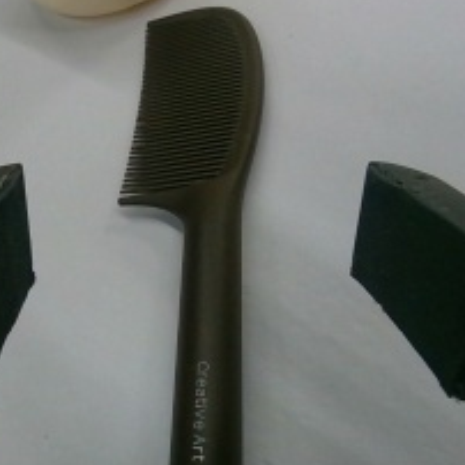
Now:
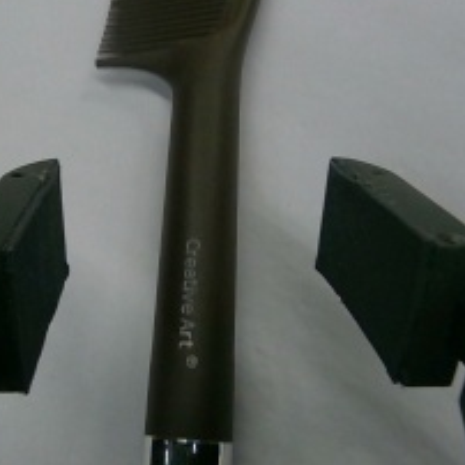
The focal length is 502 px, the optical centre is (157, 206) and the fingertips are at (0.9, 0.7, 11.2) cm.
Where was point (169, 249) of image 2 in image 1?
[182, 369]
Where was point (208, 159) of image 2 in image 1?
[215, 288]
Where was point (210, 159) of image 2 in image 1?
[217, 288]
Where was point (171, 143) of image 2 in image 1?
[183, 272]
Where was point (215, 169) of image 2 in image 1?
[221, 296]
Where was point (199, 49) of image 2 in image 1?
[206, 190]
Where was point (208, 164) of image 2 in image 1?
[215, 292]
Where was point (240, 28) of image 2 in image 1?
[240, 172]
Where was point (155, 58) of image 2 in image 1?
[169, 197]
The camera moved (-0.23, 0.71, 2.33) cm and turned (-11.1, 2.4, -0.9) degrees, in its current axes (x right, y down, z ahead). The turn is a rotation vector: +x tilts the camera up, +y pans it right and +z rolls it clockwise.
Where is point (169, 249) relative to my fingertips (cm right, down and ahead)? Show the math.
Match in image 1: (182, 369)
Lens distortion: small
Without the rotation = (182, 369) rotated by (11.1, -2.4, 0.9) degrees = (159, 267)
Parallax in y = 267 - 249 = 18 px
Pixels from centre = 267 - 206 = 61 px
Depth = (focal length × move down - pixels from centre × move ahead) / parallax = (502 × 0.71 - 61 × 2.33) / 18 = (356.42 - 142.13) / 18 = 214.29 / 18 = 11.9 cm
Right of the camera = (x - centre x) × depth / focal length = (169 - 157) × 11.9 / 502 = 0.3 cm
Down from the camera = (y - centre y) × depth / focal length = (249 - 206) × 11.9 / 502 = 1.0 cm
Offset = (right, down, depth) - fingertips = (0.3, 1.0, 11.9) - (0.9, 0.7, 11.2) = (-0.6, 0.3, 0.7) cm
Between the fingers? maybe
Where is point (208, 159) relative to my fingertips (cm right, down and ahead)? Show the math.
Match in image 1: (215, 288)
Lens distortion: small
Without the rotation = (215, 288) rotated by (11.1, -2.4, 0.9) degrees = (193, 191)
Parallax in y = 191 - 159 = 32 px
Pixels from centre = 191 - 206 = -15 px
Depth = (focal length × move down - pixels from centre × move ahead) / parallax = (502 × 0.71 - (-15) × 2.33) / 32 = (356.42 - (-34.95)) / 32 = 391.37 / 32 = 12.2 cm
Right of the camera = (x - centre x) × depth / focal length = (208 - 157) × 12.2 / 502 = 1.2 cm
Down from the camera = (y - centre y) × depth / focal length = (159 - 206) × 12.2 / 502 = -1.1 cm
Offset = (right, down, depth) - fingertips = (1.2, -1.1, 12.2) - (0.9, 0.7, 11.2) = (0.3, -1.8, 1.0) cm
Between the fingers? maybe
